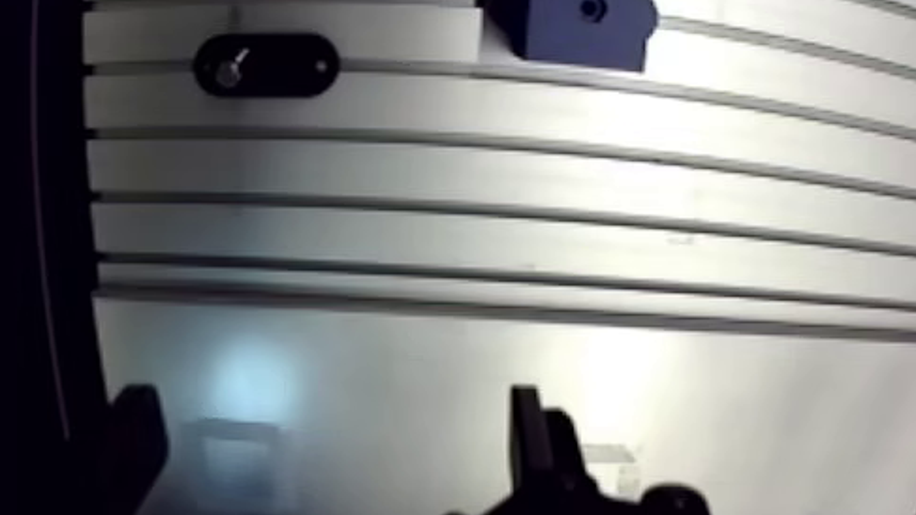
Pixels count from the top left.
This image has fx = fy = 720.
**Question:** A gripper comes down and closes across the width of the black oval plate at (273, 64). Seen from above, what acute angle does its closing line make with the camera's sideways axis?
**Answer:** 84 degrees

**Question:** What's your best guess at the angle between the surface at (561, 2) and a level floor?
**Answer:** 3 degrees

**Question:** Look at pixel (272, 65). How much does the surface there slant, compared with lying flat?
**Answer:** 13 degrees

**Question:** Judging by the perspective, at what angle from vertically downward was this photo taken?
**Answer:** 16 degrees

